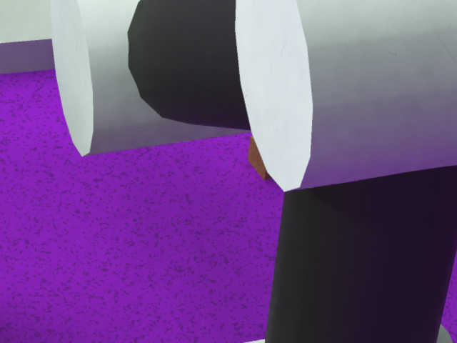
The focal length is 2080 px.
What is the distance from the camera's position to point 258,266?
1241 millimetres

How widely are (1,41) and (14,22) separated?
0.051 metres

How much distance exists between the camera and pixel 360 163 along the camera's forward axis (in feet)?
2.461

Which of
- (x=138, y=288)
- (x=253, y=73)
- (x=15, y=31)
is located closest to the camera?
(x=253, y=73)

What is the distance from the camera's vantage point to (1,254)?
1.231m

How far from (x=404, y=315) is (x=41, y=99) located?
0.535 m

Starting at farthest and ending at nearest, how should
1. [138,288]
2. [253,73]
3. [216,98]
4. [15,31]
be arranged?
[15,31] > [138,288] > [216,98] > [253,73]

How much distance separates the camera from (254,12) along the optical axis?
779 millimetres

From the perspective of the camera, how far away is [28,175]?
1277 mm

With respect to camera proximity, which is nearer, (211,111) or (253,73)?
(253,73)

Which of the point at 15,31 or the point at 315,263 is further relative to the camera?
the point at 15,31

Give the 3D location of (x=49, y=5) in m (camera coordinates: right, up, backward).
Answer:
(-0.119, 0.110, -1.382)

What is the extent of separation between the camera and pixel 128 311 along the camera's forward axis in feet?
3.965

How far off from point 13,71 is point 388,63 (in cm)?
63.9

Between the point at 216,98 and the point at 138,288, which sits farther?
the point at 138,288

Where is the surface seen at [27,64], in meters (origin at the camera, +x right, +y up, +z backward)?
(-0.129, 0.068, -1.336)

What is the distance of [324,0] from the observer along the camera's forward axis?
0.728 m

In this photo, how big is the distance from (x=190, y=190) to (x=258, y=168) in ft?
0.150

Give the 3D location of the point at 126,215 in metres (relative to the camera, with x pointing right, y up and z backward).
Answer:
(-0.062, -0.027, -1.261)

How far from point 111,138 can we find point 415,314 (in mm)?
229

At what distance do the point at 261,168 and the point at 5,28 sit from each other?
20.4 cm

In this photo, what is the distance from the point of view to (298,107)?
0.742m

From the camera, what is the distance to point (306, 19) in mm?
724
